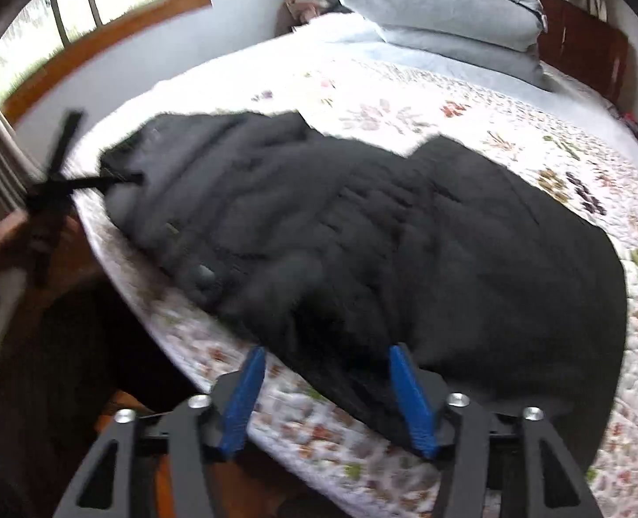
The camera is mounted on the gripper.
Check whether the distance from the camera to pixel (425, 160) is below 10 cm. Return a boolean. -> False
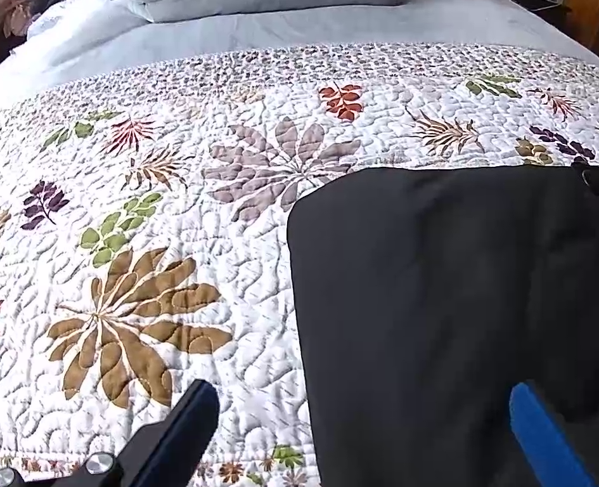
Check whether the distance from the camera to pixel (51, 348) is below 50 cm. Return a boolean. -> True
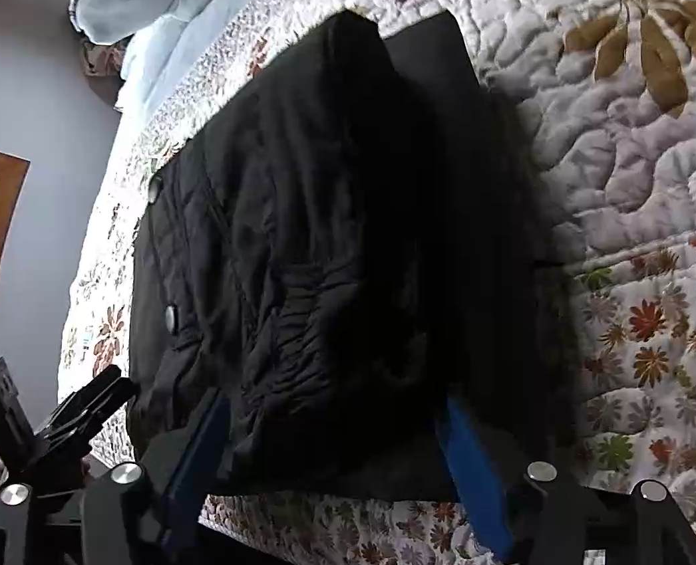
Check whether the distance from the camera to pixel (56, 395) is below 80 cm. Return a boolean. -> False
